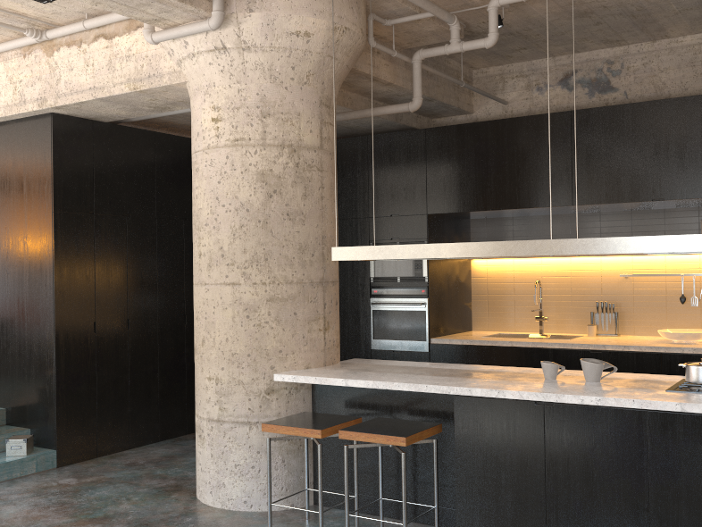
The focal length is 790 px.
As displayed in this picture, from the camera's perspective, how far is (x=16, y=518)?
5396 millimetres

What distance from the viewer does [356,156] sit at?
27.0 ft

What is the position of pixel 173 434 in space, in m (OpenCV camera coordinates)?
(-1.75, 1.69, 7.89)

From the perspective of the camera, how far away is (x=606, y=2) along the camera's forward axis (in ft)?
21.1

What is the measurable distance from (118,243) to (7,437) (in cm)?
191

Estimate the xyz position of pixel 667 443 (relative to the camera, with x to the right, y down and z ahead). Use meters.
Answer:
(1.59, 0.90, 3.93)

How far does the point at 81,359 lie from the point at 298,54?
341cm

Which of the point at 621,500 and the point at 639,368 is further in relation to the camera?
the point at 639,368

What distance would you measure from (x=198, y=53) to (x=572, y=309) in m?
4.57

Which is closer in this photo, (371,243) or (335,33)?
(335,33)

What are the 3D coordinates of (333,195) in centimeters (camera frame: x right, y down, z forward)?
(-13, -50, 582)

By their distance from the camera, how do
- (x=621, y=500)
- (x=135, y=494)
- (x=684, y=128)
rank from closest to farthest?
(x=621, y=500), (x=135, y=494), (x=684, y=128)

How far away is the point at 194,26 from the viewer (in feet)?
17.1

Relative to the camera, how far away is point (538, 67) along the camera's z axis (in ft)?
26.9

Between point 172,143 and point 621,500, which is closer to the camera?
point 621,500

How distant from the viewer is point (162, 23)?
17.6ft

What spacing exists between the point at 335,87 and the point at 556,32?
8.56 feet

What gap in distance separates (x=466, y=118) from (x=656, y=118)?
8.11ft

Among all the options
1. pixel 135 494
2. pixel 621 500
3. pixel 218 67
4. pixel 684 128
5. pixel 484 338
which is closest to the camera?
pixel 621 500

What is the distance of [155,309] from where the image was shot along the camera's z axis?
772 centimetres

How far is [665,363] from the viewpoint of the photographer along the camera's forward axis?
6542mm

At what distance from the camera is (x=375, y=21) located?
6.46m

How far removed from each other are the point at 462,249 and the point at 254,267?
1490 mm
